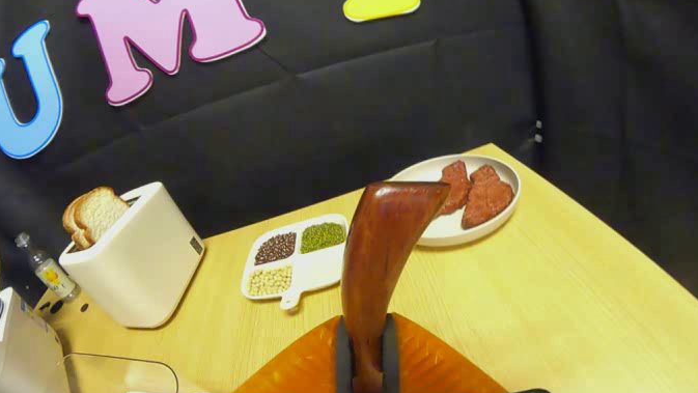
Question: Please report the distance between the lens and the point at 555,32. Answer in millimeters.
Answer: Roughly 542 mm.

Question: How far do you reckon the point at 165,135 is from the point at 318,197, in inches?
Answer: Roughly 13.9 in.

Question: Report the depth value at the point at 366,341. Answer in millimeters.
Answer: Roughly 115 mm.

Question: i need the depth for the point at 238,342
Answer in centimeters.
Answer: Roughly 33.8 cm.

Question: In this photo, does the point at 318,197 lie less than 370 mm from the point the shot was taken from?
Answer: No.

